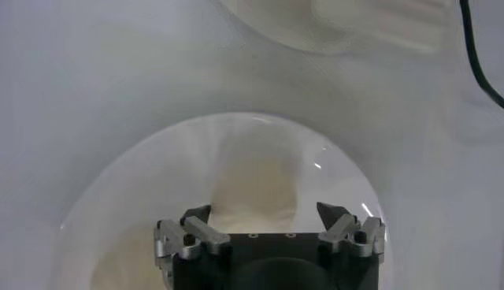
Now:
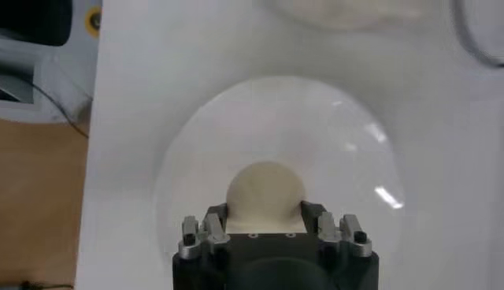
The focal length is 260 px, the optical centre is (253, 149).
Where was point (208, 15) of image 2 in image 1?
[146, 23]
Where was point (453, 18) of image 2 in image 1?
[458, 45]
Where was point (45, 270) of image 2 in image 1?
out of view
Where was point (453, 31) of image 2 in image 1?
[458, 60]
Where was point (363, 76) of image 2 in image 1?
[350, 111]
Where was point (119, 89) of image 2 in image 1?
[9, 119]
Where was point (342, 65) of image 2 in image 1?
[324, 96]
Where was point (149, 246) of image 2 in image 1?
out of view
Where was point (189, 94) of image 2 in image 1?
[114, 129]
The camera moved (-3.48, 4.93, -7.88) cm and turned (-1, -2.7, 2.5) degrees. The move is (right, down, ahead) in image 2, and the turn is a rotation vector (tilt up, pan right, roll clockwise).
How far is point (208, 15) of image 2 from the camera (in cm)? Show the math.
Same point in image 1: (146, 23)
Lens distortion: small
With the camera's turn undone = (146, 23) rotated by (1, 2.7, -2.5) degrees = (154, 24)
Shift in x = 154 - 208 = -54 px
Pixels from centre = 154 - 253 = -99 px
Depth = (focal length × move right - pixels from centre × move ahead) / shift = (260 × (-3.48) - (-99) × (-7.88)) / (-54) = (-904.8 - 780.12) / (-54) = -1684.92 / (-54) = 31.2 cm
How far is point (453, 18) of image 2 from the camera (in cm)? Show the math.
Same point in image 1: (458, 45)
Lens distortion: small
With the camera's turn undone = (458, 45) rotated by (1, 2.7, -2.5) degrees = (475, 26)
Shift in x = 475 - 453 = 22 px
Pixels from centre = 475 - 253 = 222 px
Depth = (focal length × move right - pixels from centre × move ahead) / shift = (260 × (-3.48) - 222 × (-7.88)) / 22 = (-904.8 - (-1749.36)) / 22 = 844.56 / 22 = 38.4 cm
